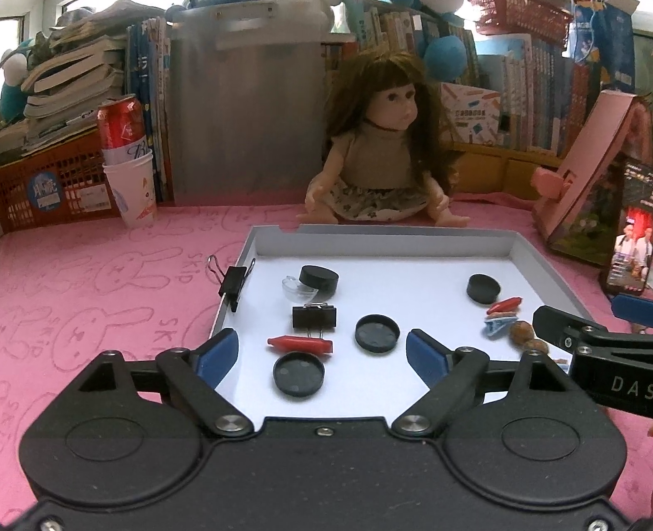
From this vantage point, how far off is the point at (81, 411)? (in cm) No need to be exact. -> About 5 centimetres.
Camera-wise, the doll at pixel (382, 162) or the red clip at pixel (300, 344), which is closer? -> The red clip.
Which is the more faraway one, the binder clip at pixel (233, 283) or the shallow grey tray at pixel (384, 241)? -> The shallow grey tray.
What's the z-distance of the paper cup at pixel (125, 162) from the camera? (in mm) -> About 328 millimetres.
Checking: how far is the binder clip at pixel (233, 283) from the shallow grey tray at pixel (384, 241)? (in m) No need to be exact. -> About 0.16 metres.
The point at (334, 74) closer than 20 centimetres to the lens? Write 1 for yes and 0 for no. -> 0
